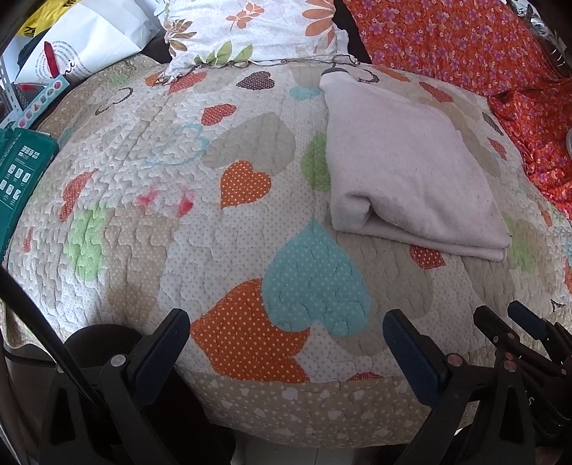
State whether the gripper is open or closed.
It is open.
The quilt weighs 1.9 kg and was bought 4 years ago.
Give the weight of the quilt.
1.9 kg
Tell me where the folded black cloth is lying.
The folded cloth is pale pink, not black, and it lies on the upper right part of the quilt.
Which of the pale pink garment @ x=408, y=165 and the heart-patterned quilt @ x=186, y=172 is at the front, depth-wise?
The pale pink garment.
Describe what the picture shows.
A gripper with dark fingers is held over a quilted, heart-patterned cover with a folded pale cloth on it, a white patterned pillow at the top and red patterned fabric at the top right.
